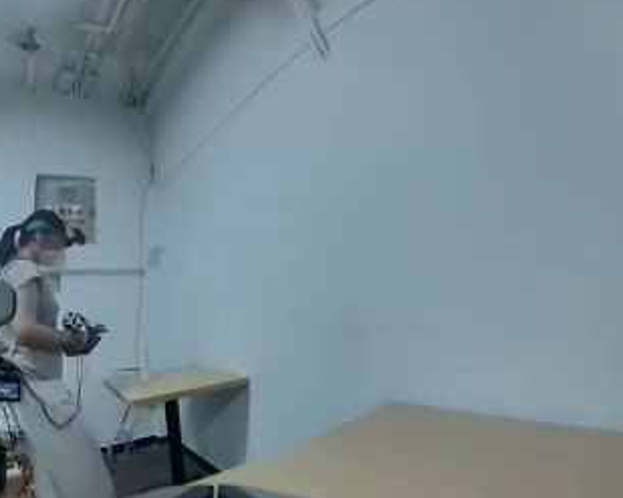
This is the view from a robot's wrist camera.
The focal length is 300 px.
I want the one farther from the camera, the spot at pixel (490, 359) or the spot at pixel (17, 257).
The spot at pixel (17, 257).
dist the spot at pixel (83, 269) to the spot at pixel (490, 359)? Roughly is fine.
2246 mm.
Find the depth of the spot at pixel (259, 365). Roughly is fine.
1251 mm.
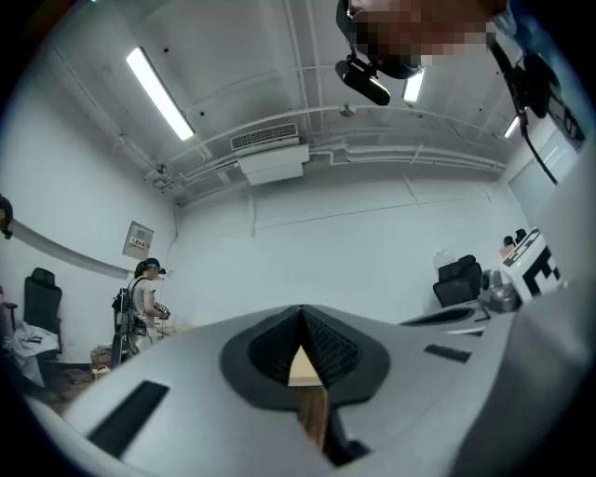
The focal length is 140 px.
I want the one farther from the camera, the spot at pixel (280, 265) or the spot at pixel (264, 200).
The spot at pixel (264, 200).
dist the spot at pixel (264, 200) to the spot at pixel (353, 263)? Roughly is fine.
1515 mm.
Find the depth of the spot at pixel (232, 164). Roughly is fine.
1857 mm.
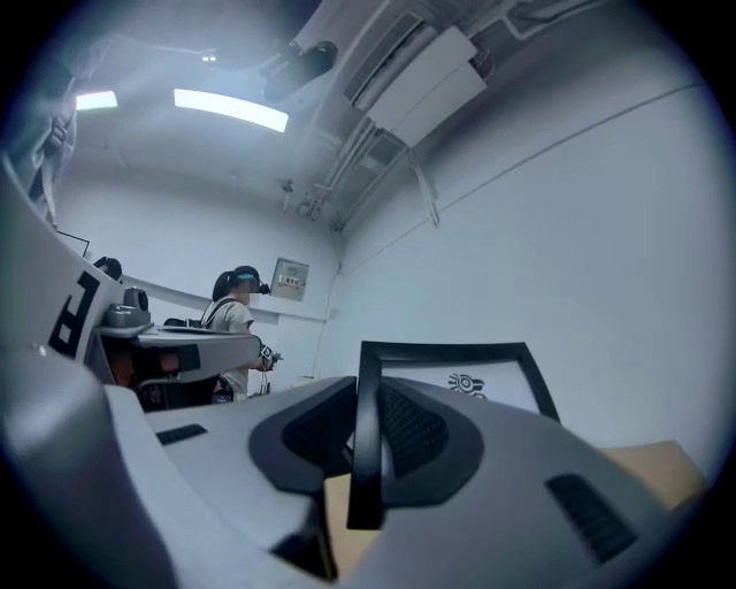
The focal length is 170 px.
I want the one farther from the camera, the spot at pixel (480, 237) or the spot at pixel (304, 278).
The spot at pixel (304, 278).
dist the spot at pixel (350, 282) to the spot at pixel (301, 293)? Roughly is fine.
690 mm.
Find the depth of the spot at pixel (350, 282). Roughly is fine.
2088 mm.
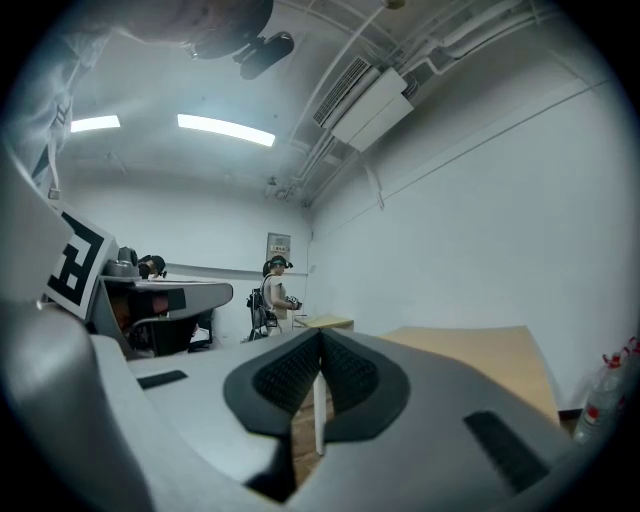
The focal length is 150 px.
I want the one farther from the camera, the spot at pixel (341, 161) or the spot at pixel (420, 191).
The spot at pixel (341, 161).
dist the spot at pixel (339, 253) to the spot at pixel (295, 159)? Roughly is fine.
1636 mm.
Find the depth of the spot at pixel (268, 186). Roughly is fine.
2439 mm.
